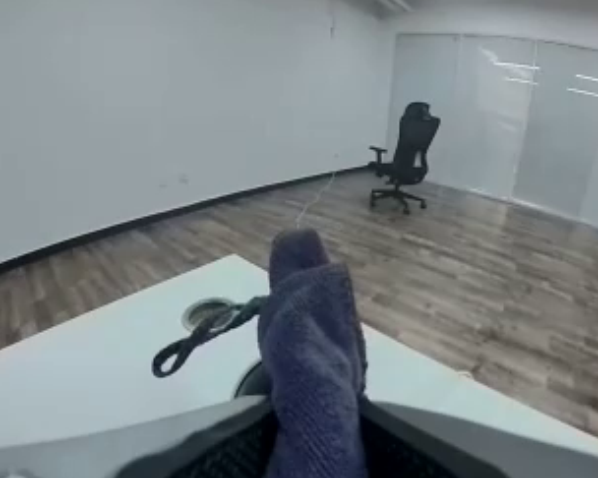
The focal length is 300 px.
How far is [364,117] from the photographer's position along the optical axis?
13.681 ft

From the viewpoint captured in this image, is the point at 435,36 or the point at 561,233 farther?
the point at 435,36

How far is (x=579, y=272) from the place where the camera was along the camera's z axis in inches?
70.50

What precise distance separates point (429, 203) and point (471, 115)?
1565 mm

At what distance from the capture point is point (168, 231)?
7.834 ft

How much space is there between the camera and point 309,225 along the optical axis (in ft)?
8.239

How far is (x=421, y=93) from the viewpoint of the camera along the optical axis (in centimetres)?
386.2

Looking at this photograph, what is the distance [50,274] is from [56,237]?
0.399 metres

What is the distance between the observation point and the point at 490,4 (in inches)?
112.62

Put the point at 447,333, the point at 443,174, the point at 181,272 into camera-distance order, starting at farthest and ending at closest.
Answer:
1. the point at 443,174
2. the point at 181,272
3. the point at 447,333

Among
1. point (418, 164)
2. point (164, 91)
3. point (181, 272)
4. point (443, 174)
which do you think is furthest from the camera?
point (443, 174)

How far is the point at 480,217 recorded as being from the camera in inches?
110.90

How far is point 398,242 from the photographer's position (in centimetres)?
223.5

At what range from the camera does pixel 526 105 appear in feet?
9.848

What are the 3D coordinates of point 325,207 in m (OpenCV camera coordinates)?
(0.263, -0.315, 2.947)

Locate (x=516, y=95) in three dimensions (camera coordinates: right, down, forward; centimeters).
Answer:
(270.1, -186.5, 304.9)

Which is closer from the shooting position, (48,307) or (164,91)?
(48,307)

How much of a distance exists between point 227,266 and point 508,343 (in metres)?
1.457

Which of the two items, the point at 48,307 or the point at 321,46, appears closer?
the point at 48,307

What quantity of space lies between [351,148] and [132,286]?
135.82 inches

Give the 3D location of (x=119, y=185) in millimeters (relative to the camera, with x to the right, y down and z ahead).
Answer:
(-1475, -447, 2257)

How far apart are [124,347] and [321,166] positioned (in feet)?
12.387

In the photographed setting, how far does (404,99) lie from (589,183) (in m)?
2.764
